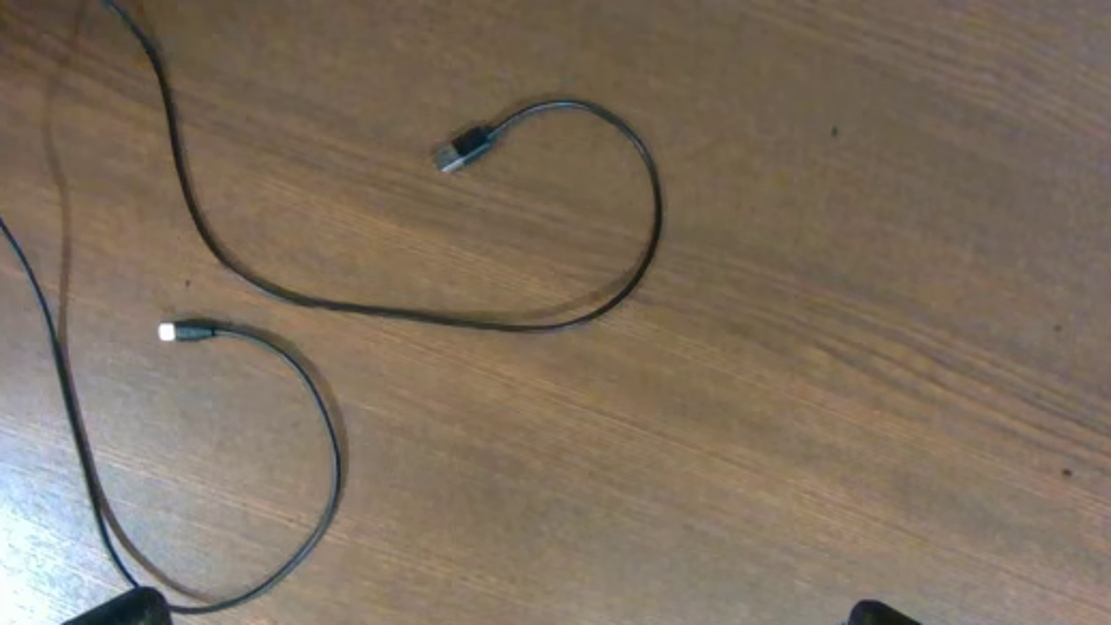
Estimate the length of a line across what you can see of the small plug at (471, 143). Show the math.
Real size: about 3.3 cm
Endpoints: (438, 164), (491, 132)
Size in pixels = sqrt((491 - 438)^2 + (164 - 132)^2) = 62 px
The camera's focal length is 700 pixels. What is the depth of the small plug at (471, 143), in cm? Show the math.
Distance from the camera = focal length * real size / size in pixels = 700 * 3.3 / 62 = 37.3 cm
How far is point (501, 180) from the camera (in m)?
0.368
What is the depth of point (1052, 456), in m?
0.366
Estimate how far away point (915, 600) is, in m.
0.360
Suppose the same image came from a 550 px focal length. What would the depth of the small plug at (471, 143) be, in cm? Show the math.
Distance from the camera = focal length * real size / size in pixels = 550 * 3.3 / 62 = 29.3 cm
